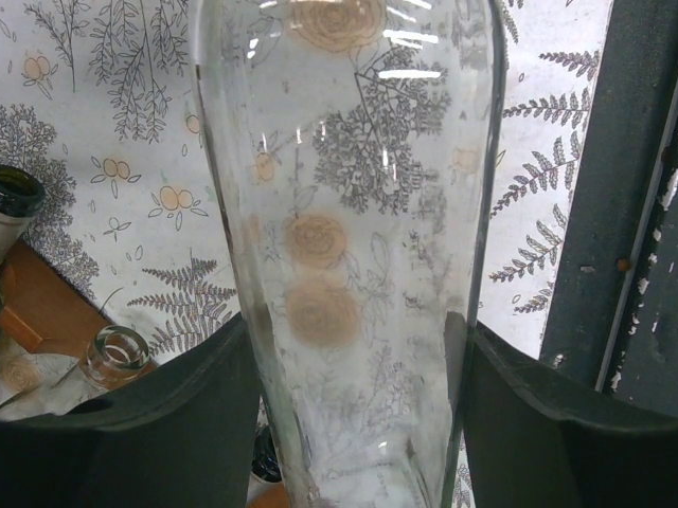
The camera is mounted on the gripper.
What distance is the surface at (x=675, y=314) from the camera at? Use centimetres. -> Roughly 18.8 cm.
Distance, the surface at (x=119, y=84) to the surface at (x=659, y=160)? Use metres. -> ~0.248 m
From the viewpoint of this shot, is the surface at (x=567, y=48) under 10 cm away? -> no
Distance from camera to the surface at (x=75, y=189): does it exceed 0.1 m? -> yes
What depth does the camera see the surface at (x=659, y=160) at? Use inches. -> Close to 6.8 in.
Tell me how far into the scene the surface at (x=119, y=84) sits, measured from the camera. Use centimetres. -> I'd estimate 23.3 cm.
